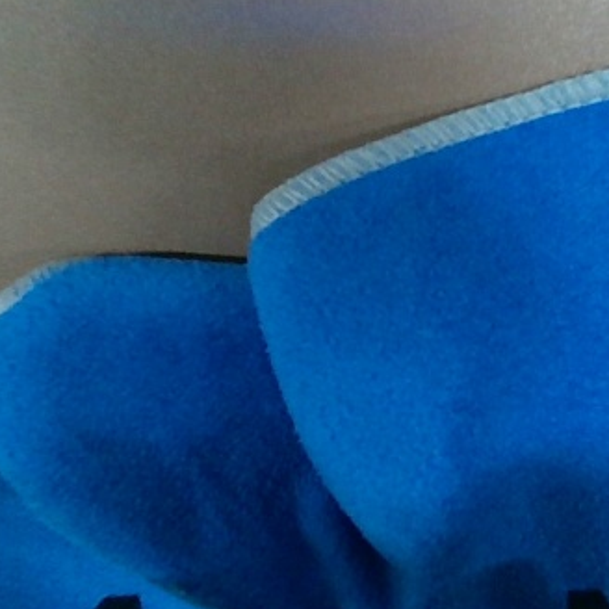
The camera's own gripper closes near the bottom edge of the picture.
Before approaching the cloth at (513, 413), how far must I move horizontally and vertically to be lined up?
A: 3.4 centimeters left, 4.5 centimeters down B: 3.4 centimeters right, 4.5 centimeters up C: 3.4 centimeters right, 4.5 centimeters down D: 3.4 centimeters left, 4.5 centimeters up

B

